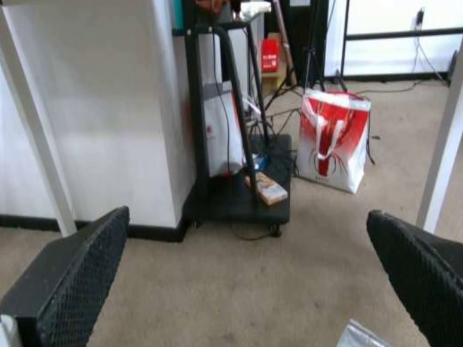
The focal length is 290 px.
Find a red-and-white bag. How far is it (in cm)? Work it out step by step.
Position in the image: (333, 132)
Edge pixels: (299, 138), (366, 144)
Size in pixels = sqrt((366 - 299)**2 + (144 - 138)**2) = 67 px
Real size ~ 27.8 cm
Distance = focal length * real size / size in pixels = 290 * 27.8 / 67 = 120.3 cm
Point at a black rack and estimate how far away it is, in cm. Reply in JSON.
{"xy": [218, 198], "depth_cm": 115.9}
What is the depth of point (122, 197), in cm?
108.2
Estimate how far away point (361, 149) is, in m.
1.248
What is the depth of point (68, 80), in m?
0.941
